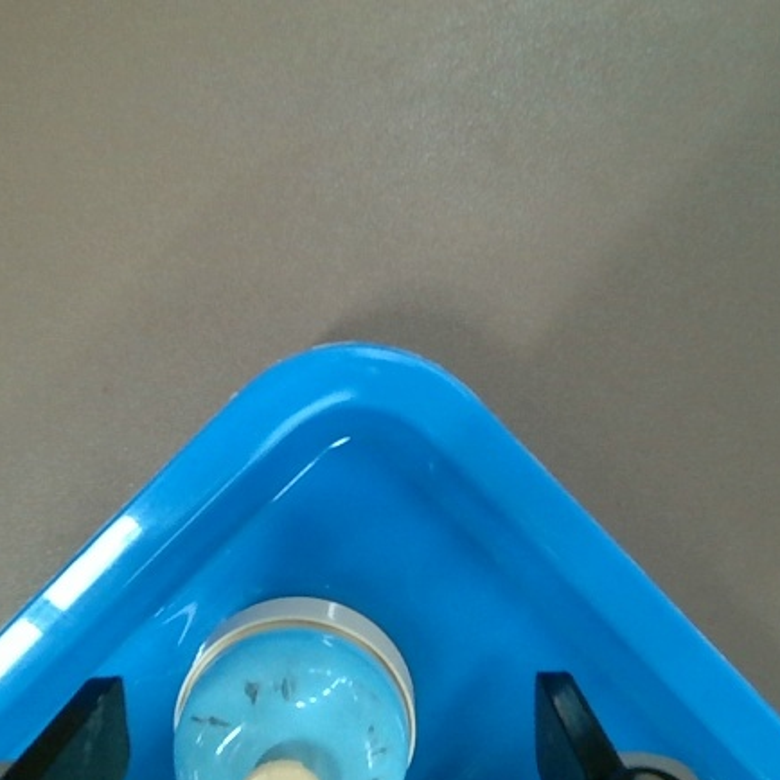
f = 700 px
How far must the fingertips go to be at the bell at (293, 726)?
12 mm
